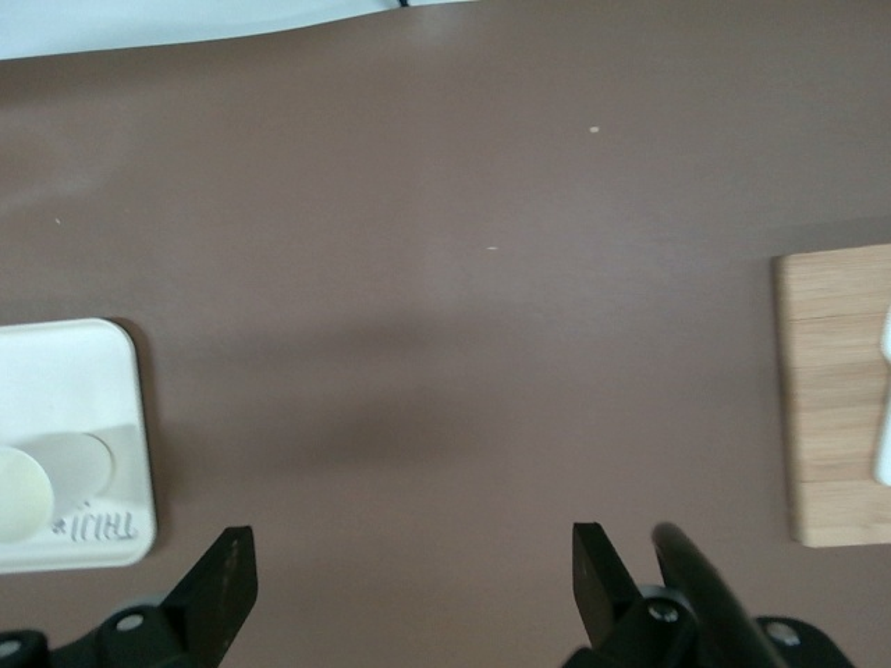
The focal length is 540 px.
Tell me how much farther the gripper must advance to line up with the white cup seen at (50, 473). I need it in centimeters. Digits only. 24.4
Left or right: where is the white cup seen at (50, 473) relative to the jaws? left
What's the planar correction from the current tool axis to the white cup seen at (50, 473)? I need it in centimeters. left: 29.5, then down: 7.5
